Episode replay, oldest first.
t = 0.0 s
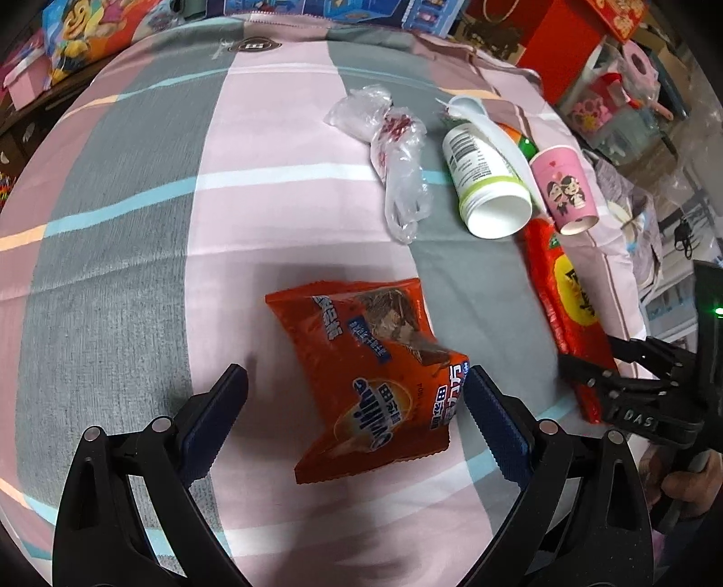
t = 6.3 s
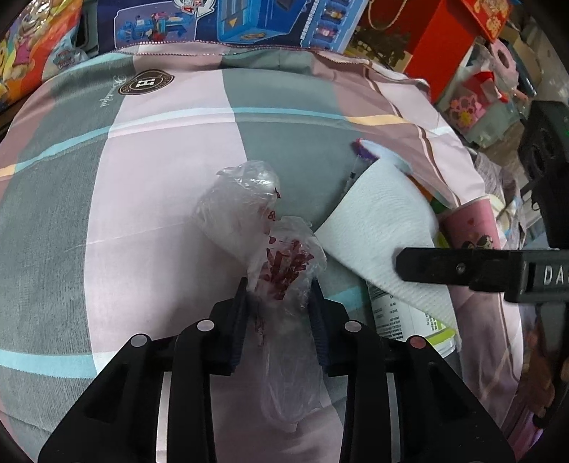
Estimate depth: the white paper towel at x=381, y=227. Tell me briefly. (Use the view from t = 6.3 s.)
Estimated at 12.3 cm.
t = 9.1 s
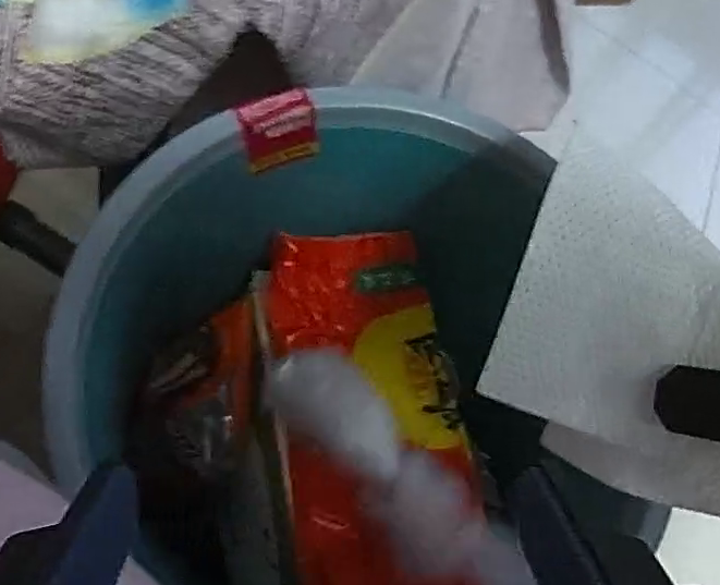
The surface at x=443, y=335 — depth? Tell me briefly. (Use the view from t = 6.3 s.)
Estimated at 9.5 cm.
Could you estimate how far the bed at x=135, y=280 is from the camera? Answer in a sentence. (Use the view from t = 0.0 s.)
The depth is 12.4 cm.
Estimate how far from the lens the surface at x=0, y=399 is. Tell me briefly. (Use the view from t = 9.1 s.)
Somewhere near 59.5 cm.
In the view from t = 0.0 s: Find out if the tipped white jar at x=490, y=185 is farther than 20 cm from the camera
no
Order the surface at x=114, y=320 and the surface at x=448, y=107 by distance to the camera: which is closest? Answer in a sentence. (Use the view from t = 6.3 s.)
The nearer one is the surface at x=114, y=320.
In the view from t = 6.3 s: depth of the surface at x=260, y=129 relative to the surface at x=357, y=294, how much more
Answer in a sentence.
The surface at x=260, y=129 sits 5.6 cm further back.
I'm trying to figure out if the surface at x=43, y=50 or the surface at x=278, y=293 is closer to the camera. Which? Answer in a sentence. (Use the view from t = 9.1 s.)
Pretty sure it's the surface at x=43, y=50.
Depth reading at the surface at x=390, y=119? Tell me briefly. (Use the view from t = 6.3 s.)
About 28.1 cm.
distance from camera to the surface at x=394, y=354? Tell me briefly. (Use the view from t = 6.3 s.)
Estimated at 6.5 cm.
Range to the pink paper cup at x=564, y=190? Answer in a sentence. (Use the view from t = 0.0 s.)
It's about 21.2 cm away.
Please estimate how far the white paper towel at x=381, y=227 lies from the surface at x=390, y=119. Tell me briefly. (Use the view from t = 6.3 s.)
25.4 cm
